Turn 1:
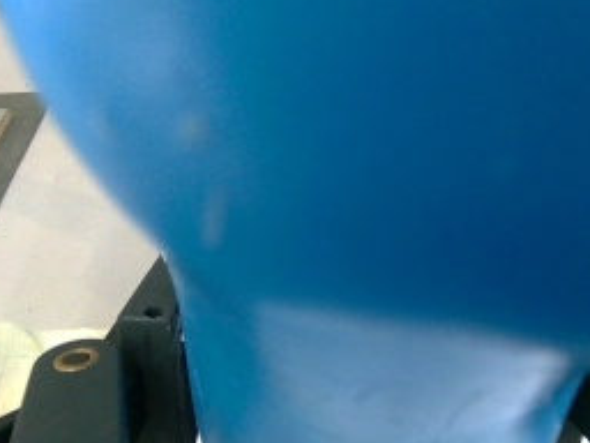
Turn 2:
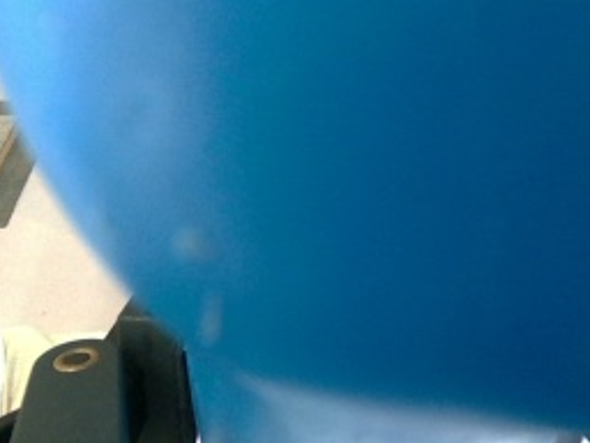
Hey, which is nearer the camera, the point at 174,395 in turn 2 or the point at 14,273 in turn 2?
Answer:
the point at 174,395 in turn 2
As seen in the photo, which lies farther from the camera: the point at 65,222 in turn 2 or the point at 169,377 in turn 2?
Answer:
the point at 65,222 in turn 2
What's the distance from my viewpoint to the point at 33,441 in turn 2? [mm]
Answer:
about 57mm
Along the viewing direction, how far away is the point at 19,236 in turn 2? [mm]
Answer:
about 1268mm
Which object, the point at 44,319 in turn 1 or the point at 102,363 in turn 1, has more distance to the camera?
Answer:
the point at 44,319 in turn 1
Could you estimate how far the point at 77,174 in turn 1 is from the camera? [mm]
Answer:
about 1407mm
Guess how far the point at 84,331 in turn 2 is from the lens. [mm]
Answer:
about 1079mm
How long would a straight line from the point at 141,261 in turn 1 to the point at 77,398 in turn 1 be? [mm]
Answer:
about 1181mm
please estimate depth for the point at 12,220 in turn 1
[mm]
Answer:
about 1282mm
